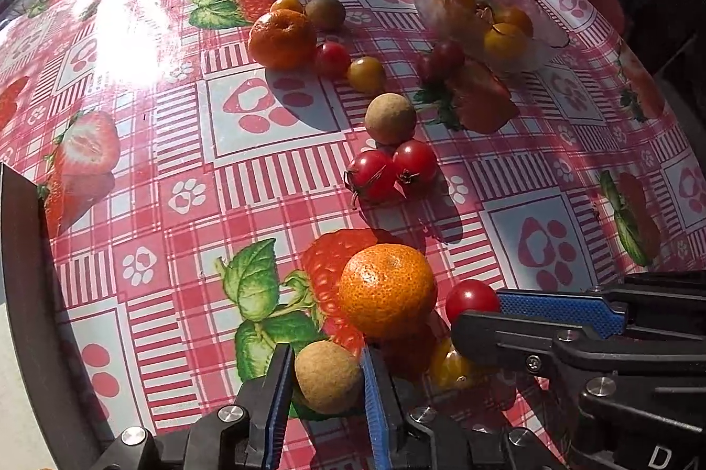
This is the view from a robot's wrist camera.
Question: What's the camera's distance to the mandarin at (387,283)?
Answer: It's roughly 11.1 cm from the lens.

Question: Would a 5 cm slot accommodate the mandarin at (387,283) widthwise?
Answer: Yep

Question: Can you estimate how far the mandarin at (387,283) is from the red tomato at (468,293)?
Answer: I'd say 3.8 cm.

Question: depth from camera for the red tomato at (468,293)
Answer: Its depth is about 12.2 cm.

